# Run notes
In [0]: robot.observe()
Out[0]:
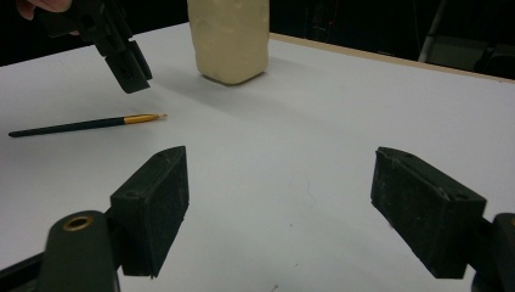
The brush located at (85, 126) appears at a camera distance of 26.6 centimeters.
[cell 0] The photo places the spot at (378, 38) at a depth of 166.4 centimeters.
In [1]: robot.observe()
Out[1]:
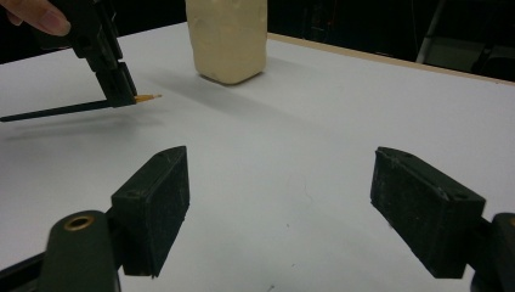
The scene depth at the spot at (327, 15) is 180.9 centimeters.
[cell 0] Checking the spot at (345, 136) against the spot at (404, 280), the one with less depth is the spot at (404, 280).
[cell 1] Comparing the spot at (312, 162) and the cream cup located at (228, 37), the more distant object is the cream cup located at (228, 37).
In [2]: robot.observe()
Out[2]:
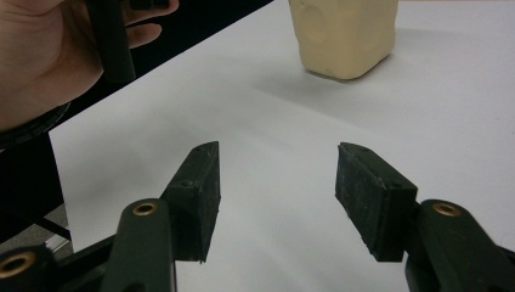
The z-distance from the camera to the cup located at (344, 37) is 23.3 centimeters.
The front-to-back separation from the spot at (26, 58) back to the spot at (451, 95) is 4.7 centimeters.
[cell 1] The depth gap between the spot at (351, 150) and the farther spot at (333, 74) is 13.2 centimeters.
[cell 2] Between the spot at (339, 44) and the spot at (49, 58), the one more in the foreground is the spot at (49, 58).
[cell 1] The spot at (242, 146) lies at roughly 23.9 centimeters from the camera.
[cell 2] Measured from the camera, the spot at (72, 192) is 27.4 centimeters away.
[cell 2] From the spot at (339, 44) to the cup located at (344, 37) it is 0.8 centimeters.
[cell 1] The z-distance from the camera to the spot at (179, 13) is 101.8 centimeters.
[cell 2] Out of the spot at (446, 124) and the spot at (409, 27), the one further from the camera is the spot at (409, 27).
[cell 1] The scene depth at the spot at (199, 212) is 18.1 centimeters.
